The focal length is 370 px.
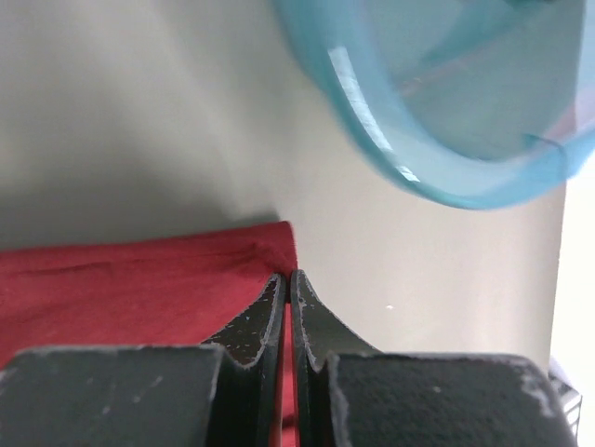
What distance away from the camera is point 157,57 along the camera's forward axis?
141 mm

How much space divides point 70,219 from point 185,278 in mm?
51

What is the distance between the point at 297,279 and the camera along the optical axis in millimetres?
128

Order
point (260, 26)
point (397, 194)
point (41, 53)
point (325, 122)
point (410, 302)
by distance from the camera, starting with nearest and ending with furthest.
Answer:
point (41, 53), point (260, 26), point (325, 122), point (397, 194), point (410, 302)

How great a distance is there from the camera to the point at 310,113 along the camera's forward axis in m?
0.17

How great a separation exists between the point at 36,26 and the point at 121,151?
0.157 feet

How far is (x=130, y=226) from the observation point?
0.15m

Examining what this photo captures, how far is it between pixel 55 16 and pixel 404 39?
15.0 centimetres

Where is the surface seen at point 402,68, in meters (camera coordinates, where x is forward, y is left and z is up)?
(0.185, -0.053, 0.081)

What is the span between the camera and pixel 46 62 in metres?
0.13

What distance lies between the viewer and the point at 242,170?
0.555 ft

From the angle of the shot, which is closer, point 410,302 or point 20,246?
point 20,246

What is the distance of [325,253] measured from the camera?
20.4 cm

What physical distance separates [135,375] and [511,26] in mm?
250

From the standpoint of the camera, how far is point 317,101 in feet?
0.57

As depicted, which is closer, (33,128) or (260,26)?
(33,128)

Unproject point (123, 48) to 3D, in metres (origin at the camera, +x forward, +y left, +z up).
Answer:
(0.135, 0.065, 0.067)
